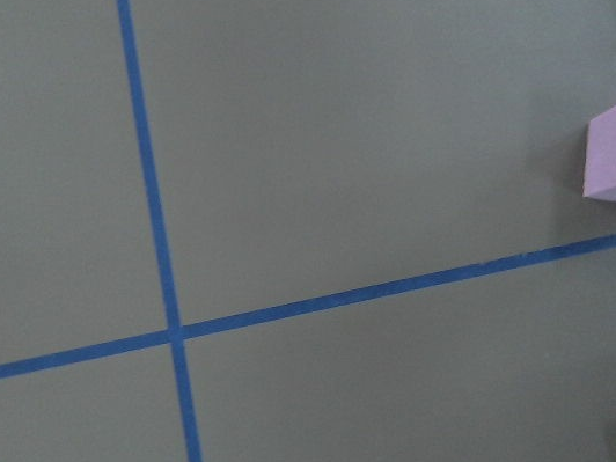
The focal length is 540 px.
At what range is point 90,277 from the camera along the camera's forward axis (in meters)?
0.39

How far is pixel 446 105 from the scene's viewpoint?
0.43 metres

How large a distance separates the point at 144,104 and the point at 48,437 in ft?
0.84

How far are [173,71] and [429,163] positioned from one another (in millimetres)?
212

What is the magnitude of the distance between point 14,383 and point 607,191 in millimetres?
456

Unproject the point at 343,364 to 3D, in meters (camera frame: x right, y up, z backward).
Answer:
(0.026, -0.098, -0.396)

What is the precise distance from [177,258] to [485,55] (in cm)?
29.0

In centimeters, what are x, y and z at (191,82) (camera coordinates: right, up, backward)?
(-9.1, 11.6, -41.8)

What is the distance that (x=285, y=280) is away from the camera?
402mm

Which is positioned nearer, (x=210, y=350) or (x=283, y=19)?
(x=210, y=350)

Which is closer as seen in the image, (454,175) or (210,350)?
(210,350)

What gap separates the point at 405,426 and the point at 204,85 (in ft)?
0.98

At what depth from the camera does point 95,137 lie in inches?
16.05

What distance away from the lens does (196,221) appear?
404mm

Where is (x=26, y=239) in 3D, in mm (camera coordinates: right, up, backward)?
(-211, -6, -394)

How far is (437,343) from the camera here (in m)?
0.40

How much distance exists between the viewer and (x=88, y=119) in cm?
40.9

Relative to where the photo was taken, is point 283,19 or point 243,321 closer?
point 243,321

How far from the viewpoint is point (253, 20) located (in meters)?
0.43

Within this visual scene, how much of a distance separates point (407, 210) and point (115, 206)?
0.22m

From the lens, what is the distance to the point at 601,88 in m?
0.44
